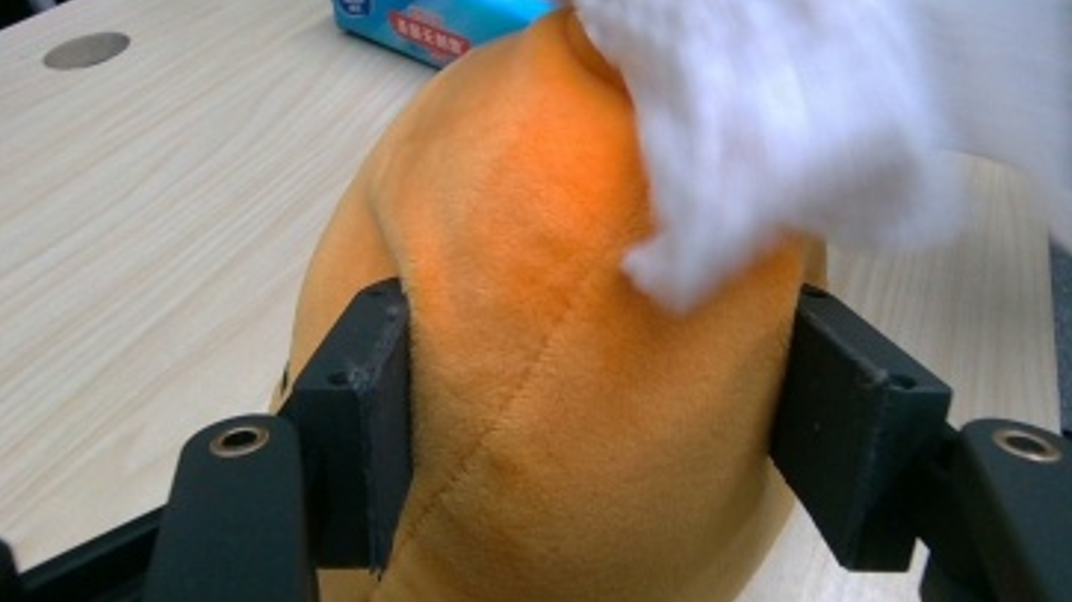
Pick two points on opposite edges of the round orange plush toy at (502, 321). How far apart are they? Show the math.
Physical size ~ 7.9 cm
Endpoints: (298, 315), (788, 331)
Apparent size = sqrt((788 - 298)**2 + (331 - 315)**2) = 490 px
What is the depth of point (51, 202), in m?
0.288
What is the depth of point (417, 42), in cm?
34.1
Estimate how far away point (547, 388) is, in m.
0.081
